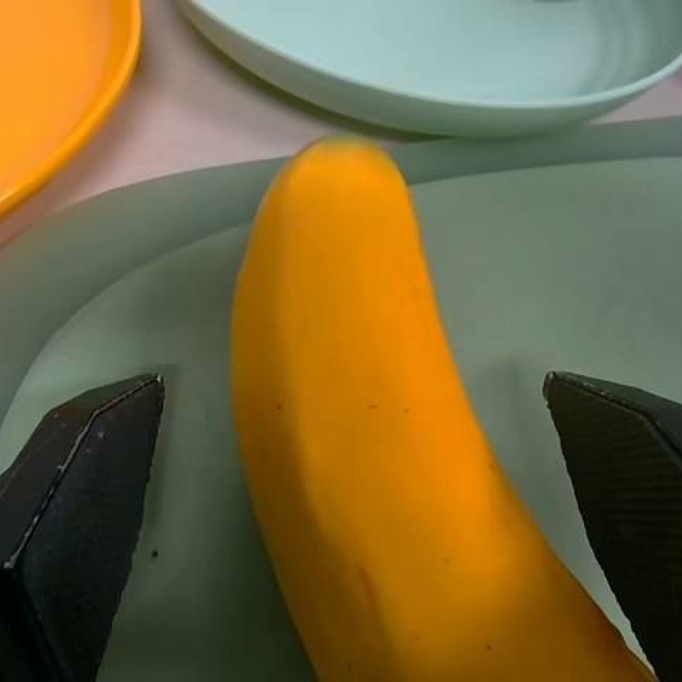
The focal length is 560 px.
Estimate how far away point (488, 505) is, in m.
0.079
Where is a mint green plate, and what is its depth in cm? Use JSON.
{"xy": [581, 70], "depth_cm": 17.6}
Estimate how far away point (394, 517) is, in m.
0.075
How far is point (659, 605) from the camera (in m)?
0.070
